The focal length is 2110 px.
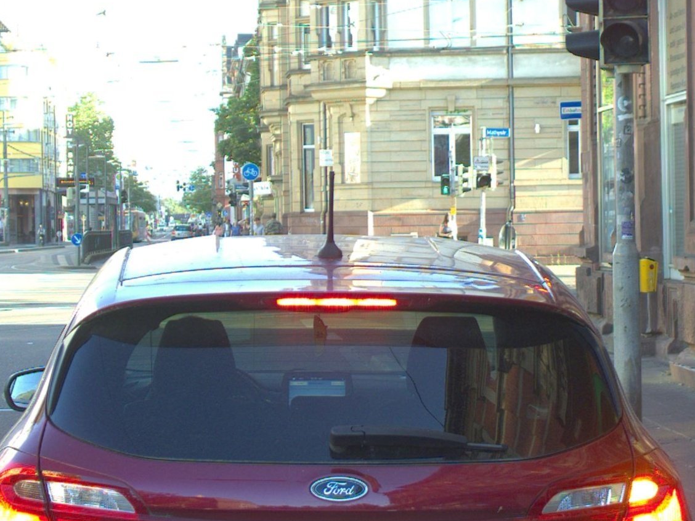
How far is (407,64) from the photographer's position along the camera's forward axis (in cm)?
6273

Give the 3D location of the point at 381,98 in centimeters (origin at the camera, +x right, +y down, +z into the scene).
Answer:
(101, -476, 6246)

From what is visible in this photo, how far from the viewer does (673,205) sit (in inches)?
782

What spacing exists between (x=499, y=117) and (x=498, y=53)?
1.89 meters

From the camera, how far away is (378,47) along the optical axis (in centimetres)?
6229

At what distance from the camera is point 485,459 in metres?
4.25

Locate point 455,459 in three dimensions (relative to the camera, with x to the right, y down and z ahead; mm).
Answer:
(212, 390, 4177)

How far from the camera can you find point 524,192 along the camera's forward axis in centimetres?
6263

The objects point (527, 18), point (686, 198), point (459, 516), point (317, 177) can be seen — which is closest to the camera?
point (459, 516)

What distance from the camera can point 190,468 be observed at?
4297 mm

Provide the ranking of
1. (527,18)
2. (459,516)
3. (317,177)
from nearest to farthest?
1. (459,516)
2. (527,18)
3. (317,177)

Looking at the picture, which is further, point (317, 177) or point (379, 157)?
point (317, 177)

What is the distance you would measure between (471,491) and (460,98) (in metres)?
58.8

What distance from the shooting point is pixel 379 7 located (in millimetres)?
62125

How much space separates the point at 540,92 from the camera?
62403mm

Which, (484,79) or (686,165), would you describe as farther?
(484,79)

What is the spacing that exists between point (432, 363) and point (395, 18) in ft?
193

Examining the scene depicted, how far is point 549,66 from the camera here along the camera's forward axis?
62357 mm

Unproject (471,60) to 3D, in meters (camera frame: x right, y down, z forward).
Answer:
(3.69, -5.89, 62.62)

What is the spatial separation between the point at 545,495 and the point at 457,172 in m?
59.0

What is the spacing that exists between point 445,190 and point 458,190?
0.40 metres

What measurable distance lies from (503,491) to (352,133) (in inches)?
2345

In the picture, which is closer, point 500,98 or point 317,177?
point 500,98
